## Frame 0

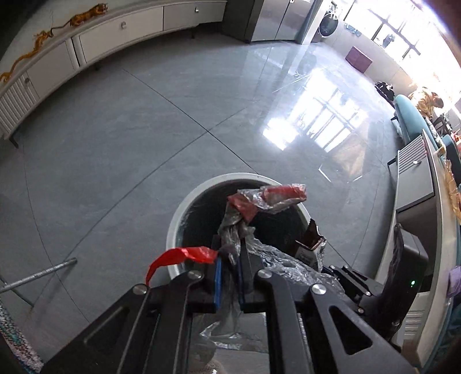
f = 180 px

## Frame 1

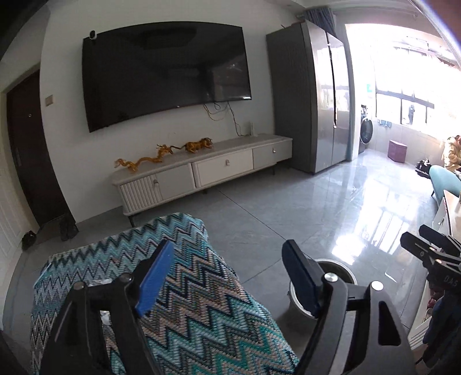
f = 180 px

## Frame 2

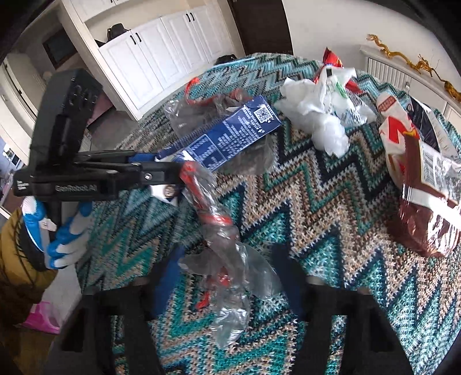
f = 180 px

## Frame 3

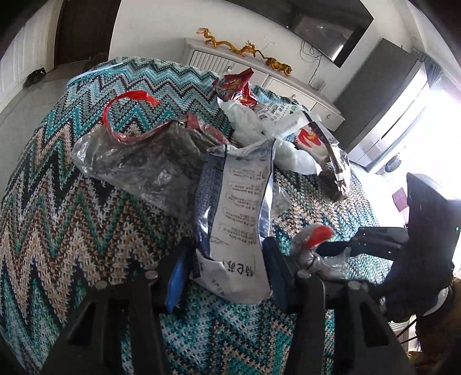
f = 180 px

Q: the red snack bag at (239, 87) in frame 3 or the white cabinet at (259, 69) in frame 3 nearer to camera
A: red snack bag
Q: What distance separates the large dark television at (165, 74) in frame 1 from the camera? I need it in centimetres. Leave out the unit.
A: 115.9
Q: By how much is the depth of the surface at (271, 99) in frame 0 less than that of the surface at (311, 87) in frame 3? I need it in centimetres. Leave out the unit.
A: 71.3
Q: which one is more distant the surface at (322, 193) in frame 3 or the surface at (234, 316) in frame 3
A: surface at (322, 193) in frame 3
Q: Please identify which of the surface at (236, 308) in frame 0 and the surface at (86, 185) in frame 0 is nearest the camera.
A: surface at (236, 308) in frame 0
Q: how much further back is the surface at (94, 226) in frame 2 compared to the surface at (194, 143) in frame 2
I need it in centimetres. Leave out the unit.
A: 4.0
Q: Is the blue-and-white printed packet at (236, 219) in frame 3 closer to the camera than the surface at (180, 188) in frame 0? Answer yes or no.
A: yes
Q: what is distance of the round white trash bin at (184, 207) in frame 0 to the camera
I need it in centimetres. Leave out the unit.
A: 25.4
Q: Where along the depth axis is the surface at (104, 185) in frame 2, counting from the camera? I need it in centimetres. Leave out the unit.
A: 8.8
